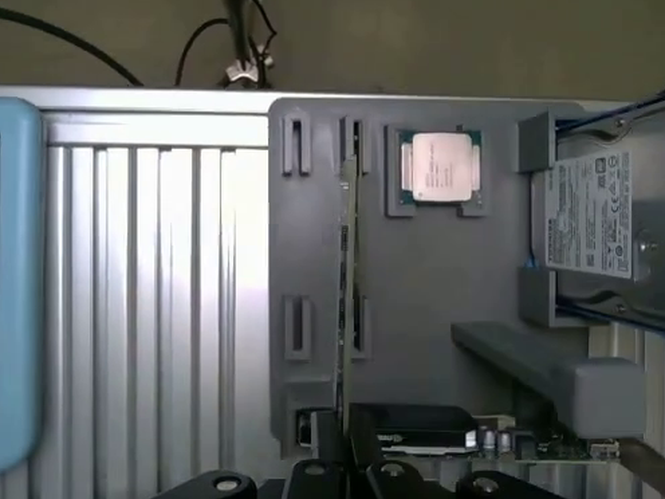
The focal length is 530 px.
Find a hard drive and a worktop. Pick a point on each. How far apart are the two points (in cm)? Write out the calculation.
Hard drive: at (629, 226), depth ≈ 24.5 cm
Worktop: at (160, 306), depth ≈ 33.4 cm
Difference in the image plane ≈ 24.8 cm
Depth difference = 33.4 − 24.5 = 8.9 cm
Straight-line distance = √(difference in the image plane² + depth difference²) = √(24.8² + 8.9²) = 26.3 cm
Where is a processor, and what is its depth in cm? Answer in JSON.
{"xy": [437, 165], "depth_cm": 32.2}
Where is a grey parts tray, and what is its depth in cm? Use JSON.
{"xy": [435, 319], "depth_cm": 33.7}
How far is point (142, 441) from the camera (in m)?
0.331
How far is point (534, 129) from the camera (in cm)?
31.8
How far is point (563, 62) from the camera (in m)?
1.233
